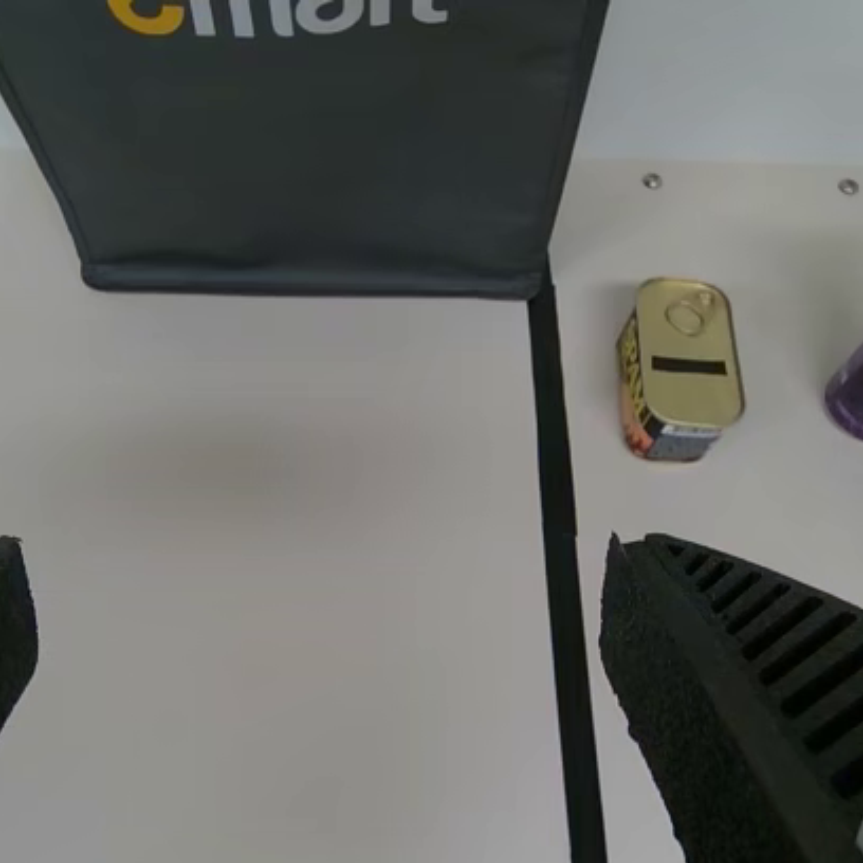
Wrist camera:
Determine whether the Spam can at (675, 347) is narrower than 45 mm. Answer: No
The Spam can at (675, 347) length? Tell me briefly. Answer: Roughly 109 mm at its longest.
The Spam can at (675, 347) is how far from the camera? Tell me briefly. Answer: Estimated at 475 mm.
